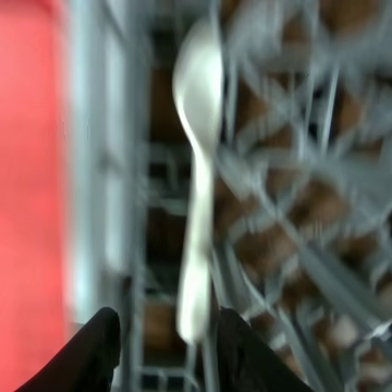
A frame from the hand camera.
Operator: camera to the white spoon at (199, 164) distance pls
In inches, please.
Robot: 6.9 inches
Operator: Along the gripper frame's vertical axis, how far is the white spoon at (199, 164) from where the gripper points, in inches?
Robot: 0.5 inches up
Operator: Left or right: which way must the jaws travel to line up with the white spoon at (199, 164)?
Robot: Right
